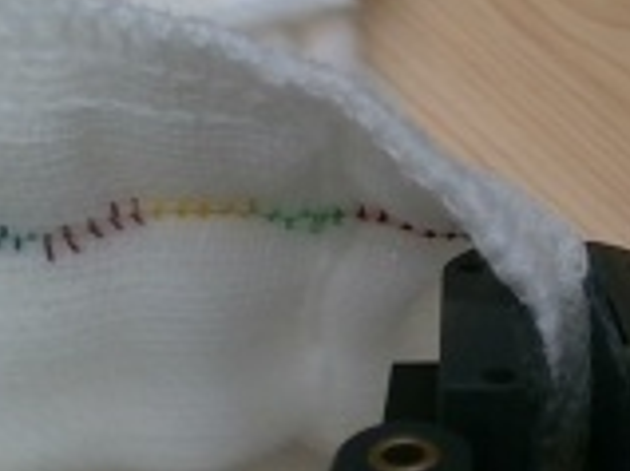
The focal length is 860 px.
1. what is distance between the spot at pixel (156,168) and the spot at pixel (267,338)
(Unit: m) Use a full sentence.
Taking depth into account, the spot at pixel (156,168) and the spot at pixel (267,338) are 0.028 m apart.
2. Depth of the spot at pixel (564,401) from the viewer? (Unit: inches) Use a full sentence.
The spot at pixel (564,401) appears at a camera distance of 3.4 in.
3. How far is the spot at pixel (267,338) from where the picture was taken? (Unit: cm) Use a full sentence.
The spot at pixel (267,338) lies at roughly 12.6 cm from the camera.
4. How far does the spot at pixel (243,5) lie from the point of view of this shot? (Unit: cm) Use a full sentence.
Along the camera's viewing axis, the spot at pixel (243,5) is 17.6 cm out.
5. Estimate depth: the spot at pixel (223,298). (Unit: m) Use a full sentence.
The distance from the camera to the spot at pixel (223,298) is 0.123 m.
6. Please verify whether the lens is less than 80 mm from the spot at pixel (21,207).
no
